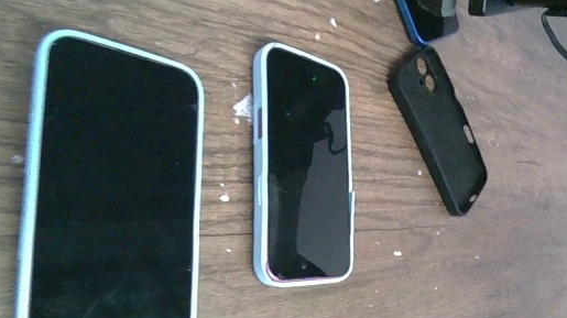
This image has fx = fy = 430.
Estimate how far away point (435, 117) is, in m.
0.395
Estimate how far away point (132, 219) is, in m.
0.204
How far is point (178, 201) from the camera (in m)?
0.219
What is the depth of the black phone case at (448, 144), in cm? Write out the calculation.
Actual span ≈ 15.6 cm
Edges: (406, 57), (475, 200)
Span in pixels = √((475 - 406)² + (200 - 57)²) = 159 px
Distance from the camera = focal length × actual span / span in pixels = 430 × 15.6 / 159 = 42.2 cm
